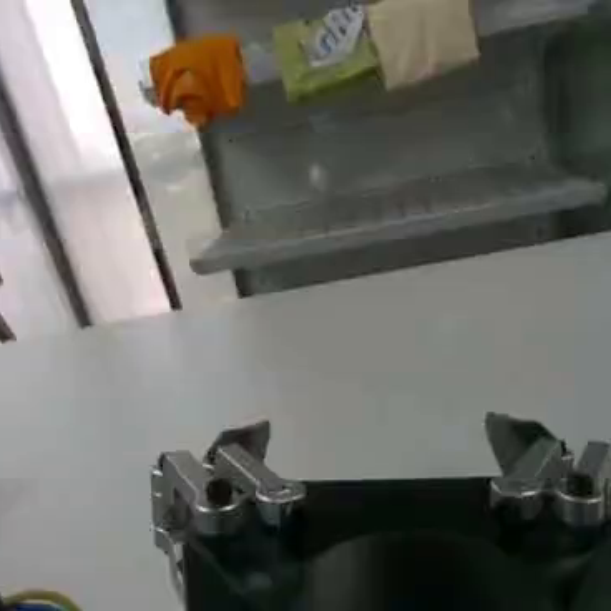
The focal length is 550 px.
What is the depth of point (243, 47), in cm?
111.3
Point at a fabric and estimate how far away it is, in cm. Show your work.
Pixel: (422, 30)
Edges: (376, 47), (474, 26)
Size in pixels = √((474 − 376)² + (47 − 26)²) = 100 px
Physical size ≈ 18.9 cm
Depth = focal length × physical size ÷ size in pixels = 550 × 18.9 ÷ 100 = 104.0 cm
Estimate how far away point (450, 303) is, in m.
0.531
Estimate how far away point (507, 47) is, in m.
1.372
